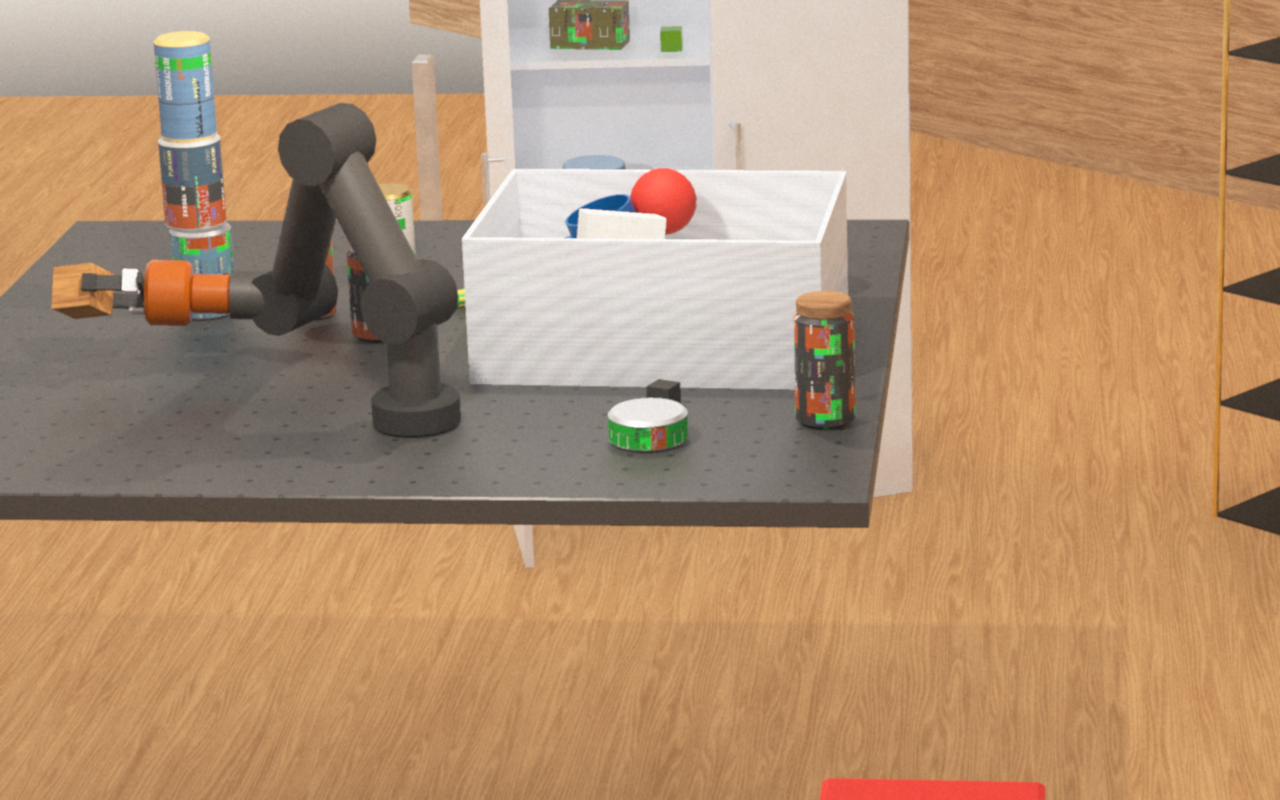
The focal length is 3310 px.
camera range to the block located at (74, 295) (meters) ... 3.78
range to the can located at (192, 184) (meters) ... 3.95
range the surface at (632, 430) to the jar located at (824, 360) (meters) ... 0.22
